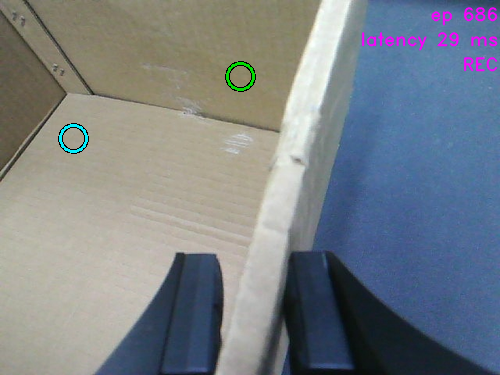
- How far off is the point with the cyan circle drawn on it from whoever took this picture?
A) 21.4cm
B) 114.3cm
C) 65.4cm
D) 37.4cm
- D
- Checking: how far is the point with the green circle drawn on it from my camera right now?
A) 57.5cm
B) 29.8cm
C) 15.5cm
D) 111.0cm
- B
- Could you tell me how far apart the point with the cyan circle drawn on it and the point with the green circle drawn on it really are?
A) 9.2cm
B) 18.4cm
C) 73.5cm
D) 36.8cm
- B
